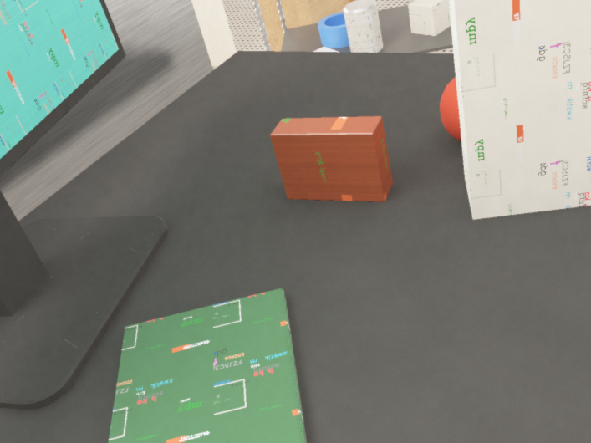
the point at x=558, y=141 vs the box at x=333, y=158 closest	The point at x=558, y=141.
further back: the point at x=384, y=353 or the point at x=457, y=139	The point at x=457, y=139.
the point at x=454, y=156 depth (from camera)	616 millimeters.
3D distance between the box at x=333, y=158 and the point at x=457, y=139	123 millimeters.
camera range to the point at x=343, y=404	417 millimeters.
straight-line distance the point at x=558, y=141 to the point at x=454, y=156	137 millimeters.
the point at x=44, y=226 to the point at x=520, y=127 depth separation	177 millimeters.
